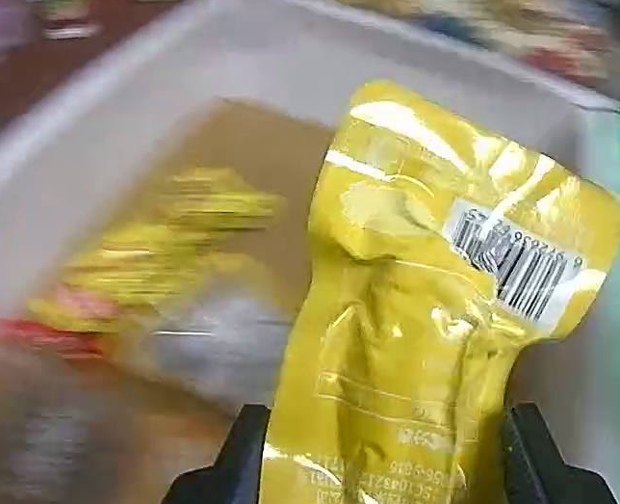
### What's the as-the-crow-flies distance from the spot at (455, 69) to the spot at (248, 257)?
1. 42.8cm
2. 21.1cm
2

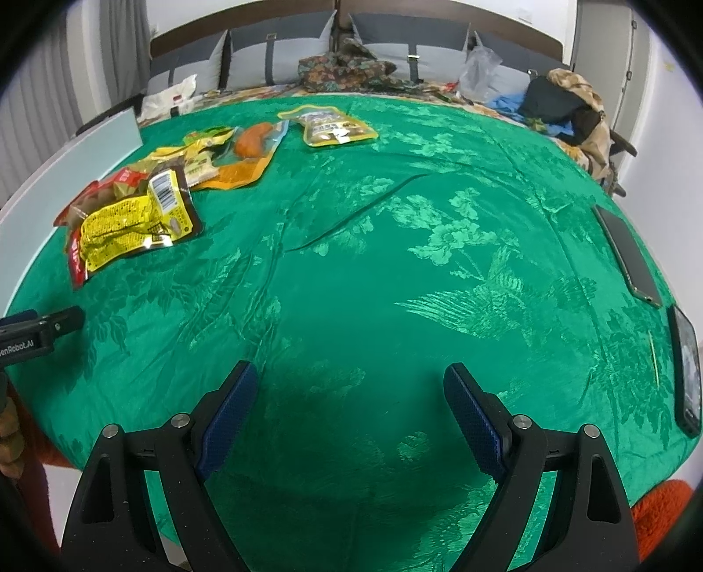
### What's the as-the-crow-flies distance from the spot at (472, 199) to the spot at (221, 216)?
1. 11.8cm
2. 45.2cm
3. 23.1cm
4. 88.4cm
3

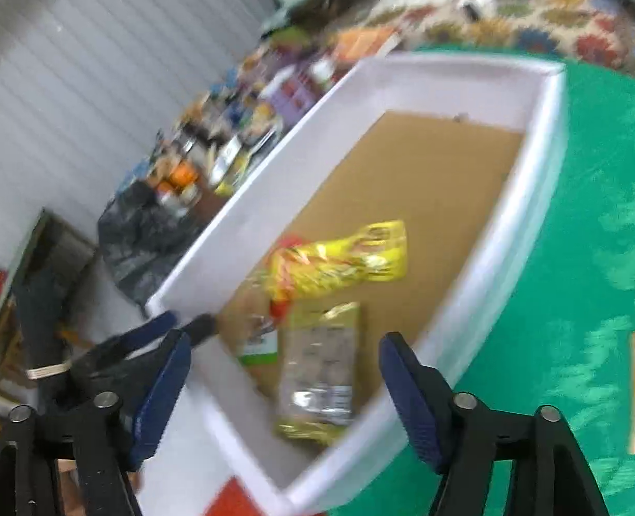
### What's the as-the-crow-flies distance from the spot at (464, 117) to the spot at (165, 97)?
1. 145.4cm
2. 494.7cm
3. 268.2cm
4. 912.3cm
3

